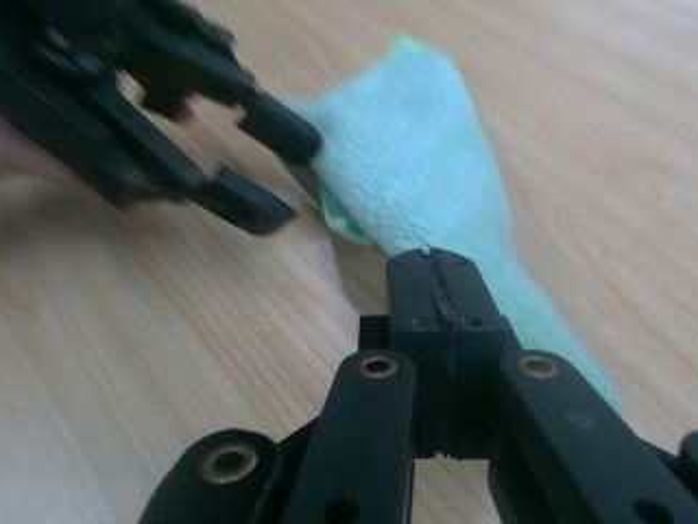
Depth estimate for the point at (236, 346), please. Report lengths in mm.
The z-distance from the camera to the point at (236, 346) is 229 mm.
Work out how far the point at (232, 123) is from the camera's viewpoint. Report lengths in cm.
Seen from the camera, the point at (232, 123) lies at a depth of 30.8 cm.
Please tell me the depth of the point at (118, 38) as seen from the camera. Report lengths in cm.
The point at (118, 38) has a depth from the camera of 19.3 cm.
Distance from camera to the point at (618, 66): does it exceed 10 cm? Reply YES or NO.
YES.
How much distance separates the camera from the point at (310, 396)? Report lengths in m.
Looking through the camera, the point at (310, 396) is about 0.213 m away.
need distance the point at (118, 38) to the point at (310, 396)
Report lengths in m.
From the point at (118, 38) to the point at (310, 396) it is 0.166 m.
